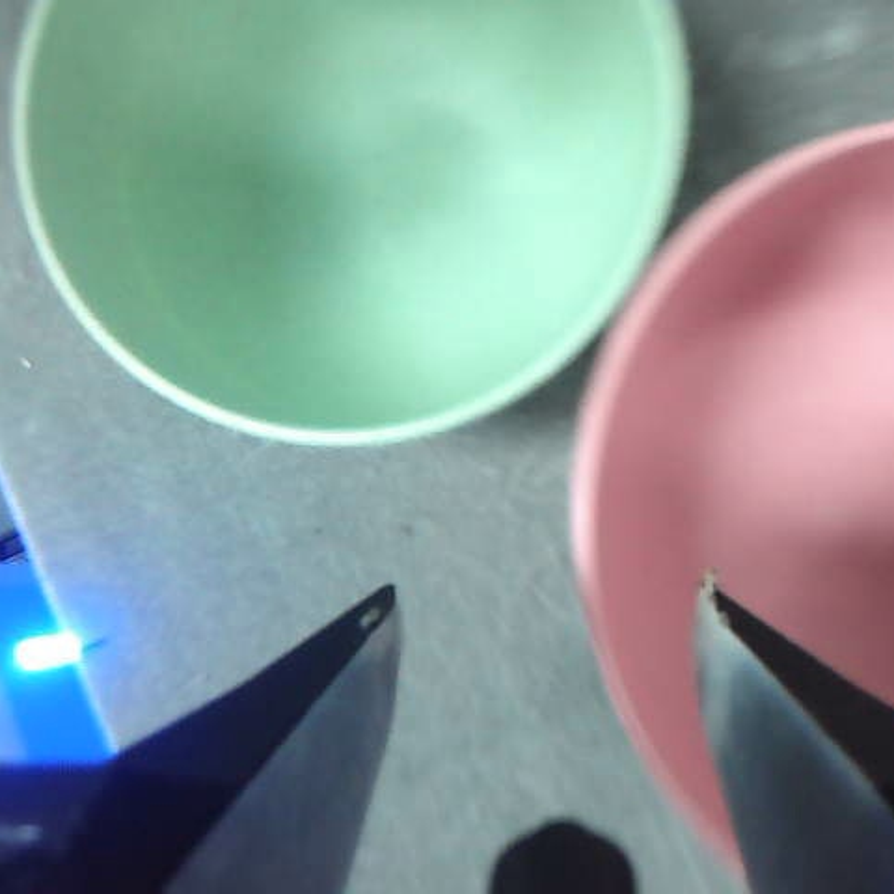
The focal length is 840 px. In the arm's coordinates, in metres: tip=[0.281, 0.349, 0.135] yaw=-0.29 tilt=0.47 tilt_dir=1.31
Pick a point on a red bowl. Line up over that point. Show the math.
Red bowl: at (887, 429)
Where the gripper would land: (551, 570)
Gap right in the picture ≈ 0.091 m
Gap up in the picture ≈ 0.041 m
Picture right, in the arm's axes = (cos(yaw), sin(yaw)) = (cos(-0.29), sin(-0.29)) = (0.958, -0.286)
Picture up, in the arm's axes = (-sin(yaw), cos(yaw)) = (0.286, 0.958)
Move = gap right · picture right + gap up · picture up = 0.091 · (0.958, -0.286) + 0.041 · (0.286, 0.958) = (0.099, 0.013) m
New position = tip + move = (0.281, 0.349) + (0.099, 0.013) = (0.380, 0.362) m
Distance to move = √(0.099² + 0.013²) = 0.100 m
Lined up to begin with (within 0.02 m)? 0.100 ≥ 0.02, so no
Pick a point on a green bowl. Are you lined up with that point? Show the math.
Green bowl: at (341, 185)
Where the gripper would land: (551, 570)
Gap right in the picture ≈ -0.063 m
Gap up in the picture ≈ 0.114 m
Picture right, in the arm's axes = (cos(yaw), sin(yaw)) = (cos(-0.29), sin(-0.29)) = (0.958, -0.286)
Picture up, in the arm's axes = (-sin(yaw), cos(yaw)) = (0.286, 0.958)
Move = gap right · picture right + gap up · picture up = -0.063 · (0.958, -0.286) + 0.114 · (0.286, 0.958) = (-0.028, 0.127) m
New position = tip + move = (0.281, 0.349) + (-0.028, 0.127) = (0.253, 0.476) m
Distance to move = √((-0.028)² + 0.127²) = 0.130 m
Lined up (within 0.02 m)? 0.130 ≥ 0.02, so no
